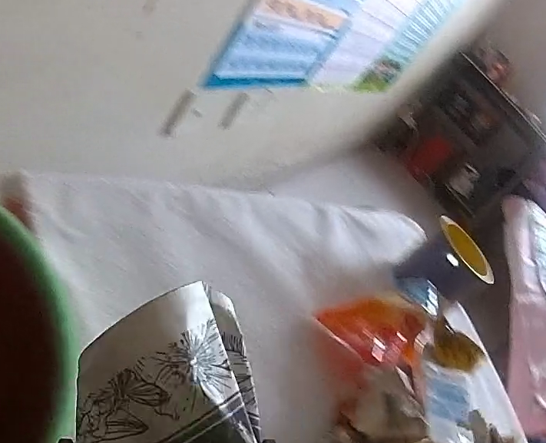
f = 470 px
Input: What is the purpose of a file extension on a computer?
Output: A file extension indicates the format of a file, which helps the operating system select a suitable program to open it.
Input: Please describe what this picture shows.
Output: The picture shows a tilted, slightly blurred view of a white-covered surface holding a white item with black floral line drawings, a cluster of crumpled packaging and a dark cylindrical object with a yellow interior, with a wall and shelving behind.
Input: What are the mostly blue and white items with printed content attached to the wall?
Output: They appear to be posters.
Input: The point at (201, 200) is how far from the camera? In inches, please.
Output: Approximately 15.6 inches.
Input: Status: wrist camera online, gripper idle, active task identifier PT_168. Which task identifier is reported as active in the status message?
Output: The active task identifier is PT_168.
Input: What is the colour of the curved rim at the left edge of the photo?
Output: Green
